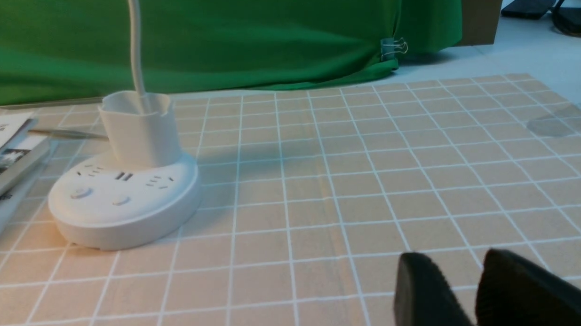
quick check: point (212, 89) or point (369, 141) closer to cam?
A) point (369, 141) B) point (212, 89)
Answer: A
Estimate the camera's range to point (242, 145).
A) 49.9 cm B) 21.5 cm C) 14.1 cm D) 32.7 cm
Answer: A
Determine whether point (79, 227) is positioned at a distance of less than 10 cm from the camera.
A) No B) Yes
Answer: A
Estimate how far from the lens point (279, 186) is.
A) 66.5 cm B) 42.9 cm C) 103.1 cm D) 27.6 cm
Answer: B
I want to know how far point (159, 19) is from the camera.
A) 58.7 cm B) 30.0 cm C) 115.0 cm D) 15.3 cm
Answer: A
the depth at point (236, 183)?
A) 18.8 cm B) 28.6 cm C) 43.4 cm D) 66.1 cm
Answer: C
